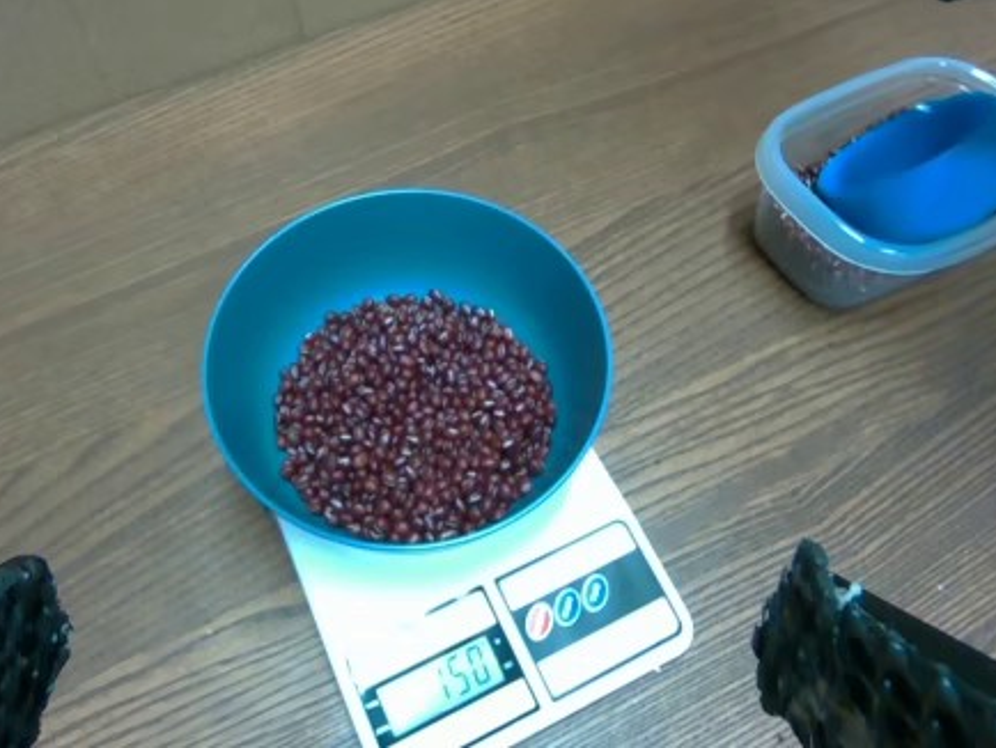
Q1. how do i move the hand so it points straight at the white scale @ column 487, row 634, left/right and up/down
Report lengths in mm.
A1. Needs 27 mm to the right and 189 mm down to point at the white scale.

Q2. What is the depth gap between the gripper fingertips and the white scale, along the approach direction only in mm?
A2. Around 166 mm forward.

Q3. Could you tell me how far to the left or right the blue bowl @ column 395, row 242 is from the fingers in mm?
A3. Roughly 15 mm to the left for the blue bowl @ column 395, row 242.

Q4. If I'm the end effector, what's the offset to the display @ column 457, row 675 from my fingertips in mm?
A4. 14 mm to the right, 200 mm down and 153 mm forward from the fingertips.

Q5. What is the forward (approach-axis) distance from the jaw tips to the small blue scoop in mm?
A5. Around 297 mm to go.

Q6. If the end effector travels 100 mm straight along where it's pointed, does it stop short of the blue bowl @ column 395, row 242? Answer yes or no.
A6. yes

